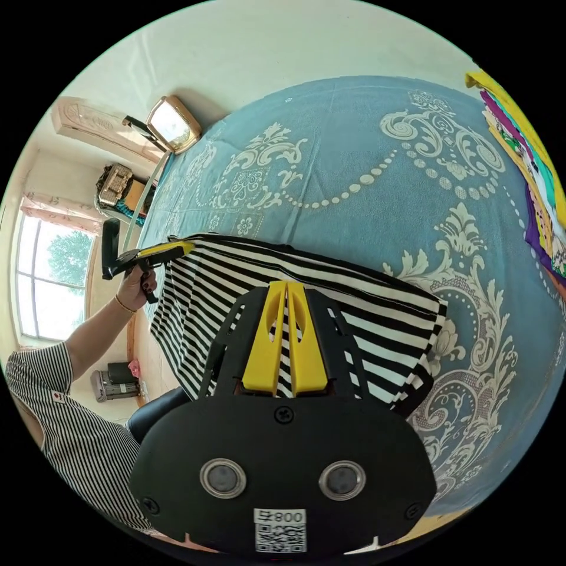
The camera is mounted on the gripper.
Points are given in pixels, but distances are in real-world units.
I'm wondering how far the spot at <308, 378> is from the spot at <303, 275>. Somewhere around 13 centimeters.
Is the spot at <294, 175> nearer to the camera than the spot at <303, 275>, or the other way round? That would be the spot at <303, 275>.
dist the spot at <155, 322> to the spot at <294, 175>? approx 48 centimeters
